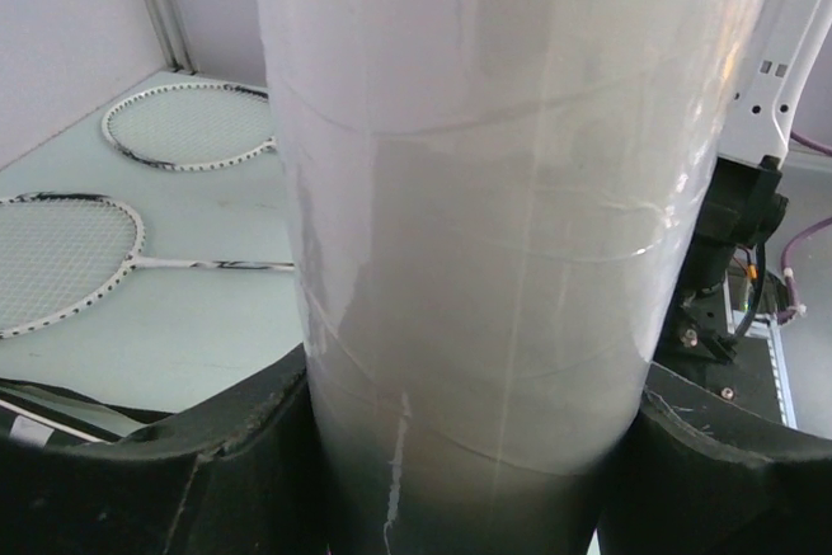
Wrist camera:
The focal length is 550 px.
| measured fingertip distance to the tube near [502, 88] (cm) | 10.3 |
